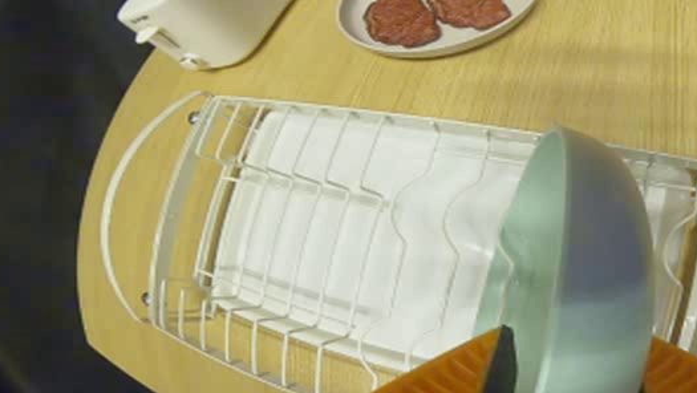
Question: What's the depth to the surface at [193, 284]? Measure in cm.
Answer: 43.7

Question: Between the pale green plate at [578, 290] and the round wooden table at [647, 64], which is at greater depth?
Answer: round wooden table

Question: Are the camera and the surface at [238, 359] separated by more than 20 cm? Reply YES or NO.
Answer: YES

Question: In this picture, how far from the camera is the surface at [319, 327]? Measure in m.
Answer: 0.360

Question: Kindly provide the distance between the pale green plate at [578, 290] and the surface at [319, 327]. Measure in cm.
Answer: 30.9

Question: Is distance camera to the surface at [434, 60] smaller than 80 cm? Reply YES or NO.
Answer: YES

